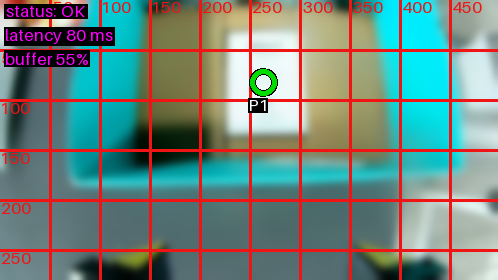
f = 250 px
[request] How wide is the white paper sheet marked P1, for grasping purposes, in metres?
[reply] My estimate is 0.111m.
